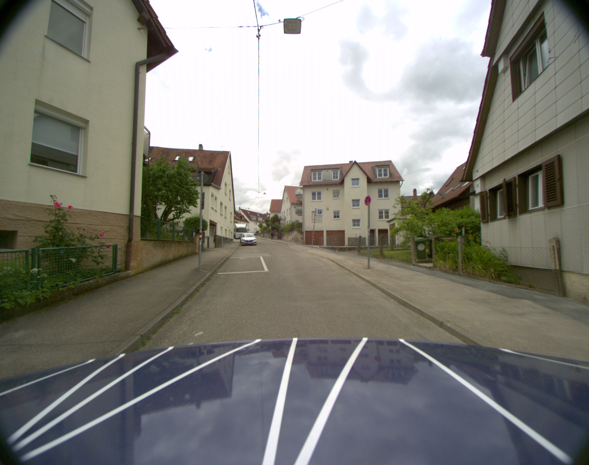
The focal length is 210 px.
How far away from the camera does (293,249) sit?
2082 cm

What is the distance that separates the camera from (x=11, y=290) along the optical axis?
317 cm

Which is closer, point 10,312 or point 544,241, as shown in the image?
point 10,312

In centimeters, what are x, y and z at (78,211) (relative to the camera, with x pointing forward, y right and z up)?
(509, -534, 56)

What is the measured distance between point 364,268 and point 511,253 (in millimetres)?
4944

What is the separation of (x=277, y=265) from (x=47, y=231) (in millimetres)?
7528

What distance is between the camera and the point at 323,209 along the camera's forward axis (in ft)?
91.7

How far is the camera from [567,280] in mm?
4098

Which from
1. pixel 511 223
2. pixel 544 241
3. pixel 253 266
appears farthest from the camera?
pixel 253 266

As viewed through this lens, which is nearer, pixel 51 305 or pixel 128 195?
pixel 51 305

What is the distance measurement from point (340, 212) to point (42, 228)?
2591cm

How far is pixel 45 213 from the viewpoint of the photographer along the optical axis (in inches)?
182

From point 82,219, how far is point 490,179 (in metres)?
11.8

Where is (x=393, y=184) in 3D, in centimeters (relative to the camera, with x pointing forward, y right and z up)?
(2660, 1262, 647)

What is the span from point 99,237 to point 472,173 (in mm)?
11817

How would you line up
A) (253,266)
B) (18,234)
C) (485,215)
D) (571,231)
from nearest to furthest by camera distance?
1. (571,231)
2. (18,234)
3. (485,215)
4. (253,266)

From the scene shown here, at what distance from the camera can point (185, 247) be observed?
34.7 feet

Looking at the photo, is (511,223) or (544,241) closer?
(544,241)

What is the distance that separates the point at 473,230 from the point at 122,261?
16.0m

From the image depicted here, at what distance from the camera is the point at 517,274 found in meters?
5.52

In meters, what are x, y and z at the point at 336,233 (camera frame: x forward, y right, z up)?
(27.67, 5.42, 0.22)

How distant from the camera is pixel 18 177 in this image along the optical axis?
430 cm

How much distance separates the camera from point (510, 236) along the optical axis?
19.0 feet
